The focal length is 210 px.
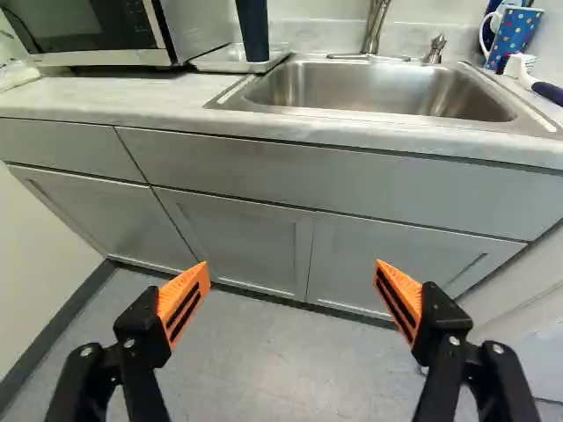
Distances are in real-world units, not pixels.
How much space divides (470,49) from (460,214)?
25.04 inches

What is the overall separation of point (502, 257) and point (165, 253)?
1.108 meters

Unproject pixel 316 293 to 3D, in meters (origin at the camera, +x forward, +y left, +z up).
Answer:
(0.845, -0.108, -0.300)

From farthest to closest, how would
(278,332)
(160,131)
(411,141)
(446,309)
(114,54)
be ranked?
(278,332), (114,54), (160,131), (411,141), (446,309)

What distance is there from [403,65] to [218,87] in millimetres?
557

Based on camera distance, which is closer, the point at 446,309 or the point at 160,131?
the point at 446,309

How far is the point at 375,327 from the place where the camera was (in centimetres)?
93.3

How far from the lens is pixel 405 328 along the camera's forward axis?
0.131 meters

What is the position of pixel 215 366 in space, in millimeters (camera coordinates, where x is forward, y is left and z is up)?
(839, 298, -594)

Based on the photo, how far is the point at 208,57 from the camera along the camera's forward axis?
2.015 feet

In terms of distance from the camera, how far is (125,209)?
0.695 metres

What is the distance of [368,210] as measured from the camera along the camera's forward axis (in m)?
0.461

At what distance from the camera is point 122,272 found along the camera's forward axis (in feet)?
3.657

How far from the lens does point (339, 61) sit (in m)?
0.670

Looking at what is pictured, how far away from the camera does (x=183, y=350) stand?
87.6cm

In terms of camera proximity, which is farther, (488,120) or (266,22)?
(266,22)

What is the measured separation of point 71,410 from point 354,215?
483mm
